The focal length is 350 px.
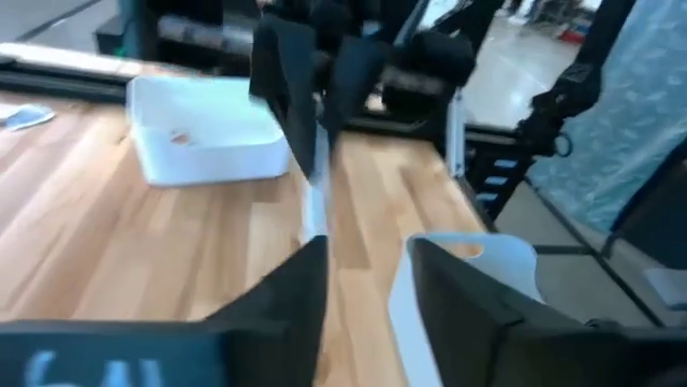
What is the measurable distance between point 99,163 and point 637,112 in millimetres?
2154

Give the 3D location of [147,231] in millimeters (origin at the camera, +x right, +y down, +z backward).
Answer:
(-205, 36, -358)

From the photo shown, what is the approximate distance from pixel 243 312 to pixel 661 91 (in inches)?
85.52

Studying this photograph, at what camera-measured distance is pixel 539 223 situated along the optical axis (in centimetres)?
192.2

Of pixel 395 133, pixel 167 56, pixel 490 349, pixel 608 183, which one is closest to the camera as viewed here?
pixel 490 349

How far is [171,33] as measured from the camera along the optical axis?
180 mm

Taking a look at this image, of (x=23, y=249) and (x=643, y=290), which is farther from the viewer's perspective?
(x=643, y=290)

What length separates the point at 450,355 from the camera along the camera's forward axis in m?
0.080

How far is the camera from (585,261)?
173.3cm

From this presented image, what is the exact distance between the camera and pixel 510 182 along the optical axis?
2.362 ft

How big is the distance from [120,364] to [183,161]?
1.341ft

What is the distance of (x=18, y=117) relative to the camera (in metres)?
0.458

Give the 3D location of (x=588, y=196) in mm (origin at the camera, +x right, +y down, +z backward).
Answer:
(1368, -2, -1940)

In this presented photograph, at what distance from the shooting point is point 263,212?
1.371ft

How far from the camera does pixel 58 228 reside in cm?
33.8

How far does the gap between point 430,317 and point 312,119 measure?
0.371 feet

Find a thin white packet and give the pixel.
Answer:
(312, 199)

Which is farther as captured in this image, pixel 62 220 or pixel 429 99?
pixel 62 220
